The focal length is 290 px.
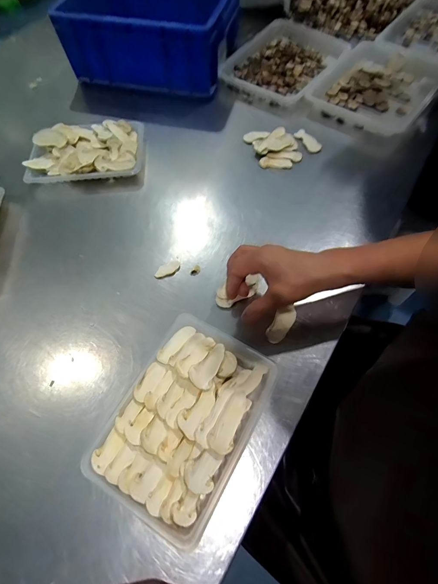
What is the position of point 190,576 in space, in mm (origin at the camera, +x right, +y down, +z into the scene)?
(-29, 280, 277)

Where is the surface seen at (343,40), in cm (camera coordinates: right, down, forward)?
(31.4, -63.6, 74.9)

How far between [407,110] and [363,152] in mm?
113

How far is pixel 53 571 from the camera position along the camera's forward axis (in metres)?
0.282

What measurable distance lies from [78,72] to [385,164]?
70.3 cm

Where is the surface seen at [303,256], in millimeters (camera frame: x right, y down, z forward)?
(93, -39, 324)

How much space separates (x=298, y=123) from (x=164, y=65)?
0.307m

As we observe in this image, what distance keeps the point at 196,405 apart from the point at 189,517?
0.105m

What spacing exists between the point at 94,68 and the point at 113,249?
43.2 cm

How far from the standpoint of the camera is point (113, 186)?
530mm

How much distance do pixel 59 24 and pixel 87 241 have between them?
44.8cm

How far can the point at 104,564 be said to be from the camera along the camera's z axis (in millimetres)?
283

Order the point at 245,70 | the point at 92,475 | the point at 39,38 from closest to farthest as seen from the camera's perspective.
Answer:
the point at 92,475 → the point at 245,70 → the point at 39,38

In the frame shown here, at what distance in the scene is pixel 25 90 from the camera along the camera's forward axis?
2.221ft

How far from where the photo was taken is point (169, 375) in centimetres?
34.4

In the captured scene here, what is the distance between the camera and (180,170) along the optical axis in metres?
0.549

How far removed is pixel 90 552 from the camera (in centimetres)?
28.8

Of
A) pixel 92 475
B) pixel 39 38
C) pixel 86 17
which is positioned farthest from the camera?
pixel 39 38

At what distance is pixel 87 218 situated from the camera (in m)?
0.522

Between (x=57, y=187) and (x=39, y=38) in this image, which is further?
(x=39, y=38)

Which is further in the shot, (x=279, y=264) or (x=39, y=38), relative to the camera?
(x=39, y=38)

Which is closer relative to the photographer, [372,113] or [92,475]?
[92,475]

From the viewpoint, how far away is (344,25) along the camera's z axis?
74.9cm
